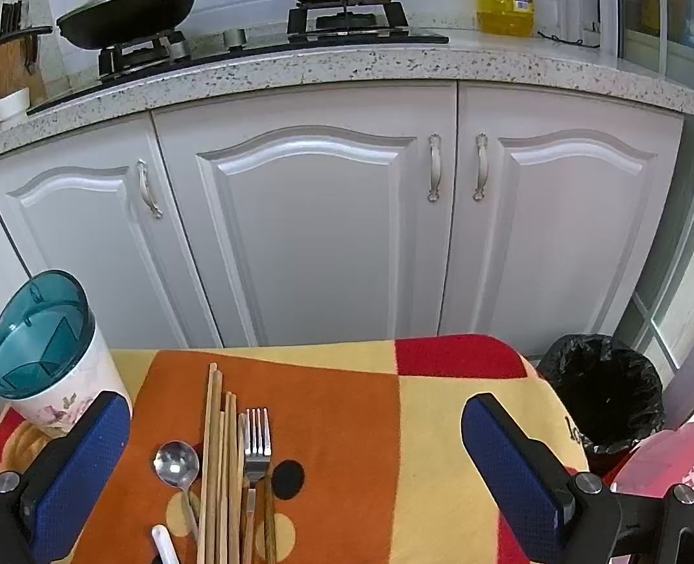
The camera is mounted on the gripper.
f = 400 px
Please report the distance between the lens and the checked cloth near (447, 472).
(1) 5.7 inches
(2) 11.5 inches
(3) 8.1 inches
2
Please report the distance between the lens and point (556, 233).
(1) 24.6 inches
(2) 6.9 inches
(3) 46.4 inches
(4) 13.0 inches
1
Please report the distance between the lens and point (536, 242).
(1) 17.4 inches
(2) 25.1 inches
2
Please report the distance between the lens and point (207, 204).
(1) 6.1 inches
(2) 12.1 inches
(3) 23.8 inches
3
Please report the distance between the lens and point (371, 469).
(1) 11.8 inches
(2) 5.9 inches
1
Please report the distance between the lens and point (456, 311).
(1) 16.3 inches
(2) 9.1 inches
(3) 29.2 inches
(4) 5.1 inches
3
